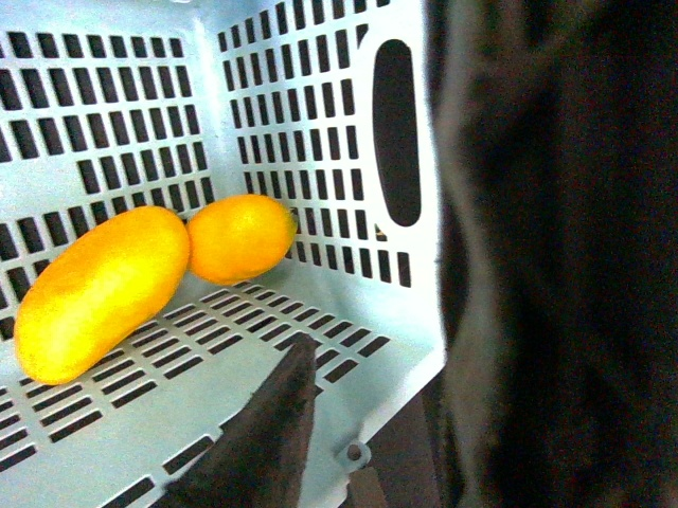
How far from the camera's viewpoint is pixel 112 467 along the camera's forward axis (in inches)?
7.71

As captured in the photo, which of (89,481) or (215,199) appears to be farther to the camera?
(215,199)

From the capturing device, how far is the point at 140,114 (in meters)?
0.290

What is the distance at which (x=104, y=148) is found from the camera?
0.276 m

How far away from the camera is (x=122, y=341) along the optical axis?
0.929 feet

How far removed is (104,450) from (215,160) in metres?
0.215

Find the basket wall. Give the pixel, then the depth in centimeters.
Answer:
(319, 127), 28.0 centimeters

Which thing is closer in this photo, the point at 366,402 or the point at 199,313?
the point at 366,402

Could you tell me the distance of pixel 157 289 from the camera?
10.70 inches

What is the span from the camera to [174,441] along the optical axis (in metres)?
0.209

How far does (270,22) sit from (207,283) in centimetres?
19.7

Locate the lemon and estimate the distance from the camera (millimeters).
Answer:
[238, 236], 297 millimeters

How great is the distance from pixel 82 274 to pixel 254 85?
170 mm

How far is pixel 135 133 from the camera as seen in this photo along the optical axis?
28.9 cm

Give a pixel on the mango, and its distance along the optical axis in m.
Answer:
(96,291), 0.242 m

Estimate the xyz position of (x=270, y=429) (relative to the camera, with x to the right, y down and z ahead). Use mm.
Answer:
(-13, 32, 79)

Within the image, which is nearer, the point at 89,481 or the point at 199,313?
the point at 89,481

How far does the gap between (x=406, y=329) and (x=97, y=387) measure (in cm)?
19.2

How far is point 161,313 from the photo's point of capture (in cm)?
31.5

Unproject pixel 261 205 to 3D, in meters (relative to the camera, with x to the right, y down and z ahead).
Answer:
(-0.056, -0.039, 0.304)
